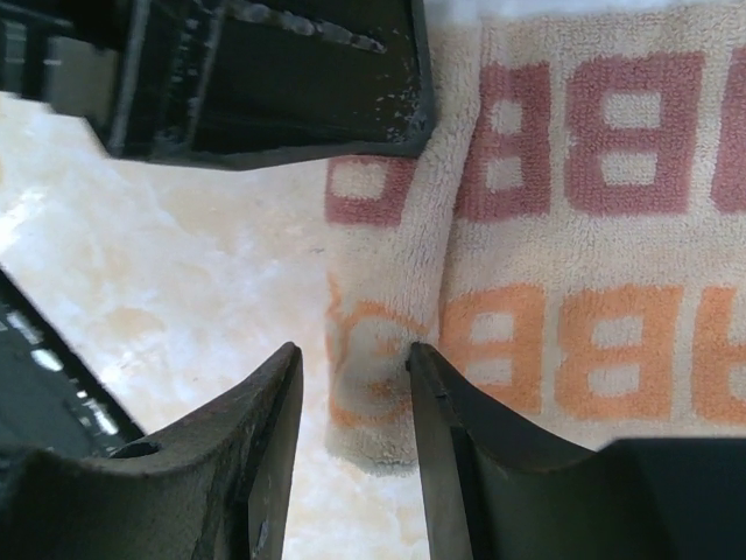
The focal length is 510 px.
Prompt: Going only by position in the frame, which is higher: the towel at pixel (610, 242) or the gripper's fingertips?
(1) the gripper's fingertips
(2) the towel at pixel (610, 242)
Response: (2) the towel at pixel (610, 242)

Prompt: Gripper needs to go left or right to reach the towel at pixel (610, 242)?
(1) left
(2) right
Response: (2) right

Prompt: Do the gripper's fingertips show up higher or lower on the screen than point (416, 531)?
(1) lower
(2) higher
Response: (2) higher

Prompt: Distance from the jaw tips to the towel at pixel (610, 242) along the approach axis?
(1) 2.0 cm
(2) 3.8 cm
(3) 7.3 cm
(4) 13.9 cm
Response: (1) 2.0 cm

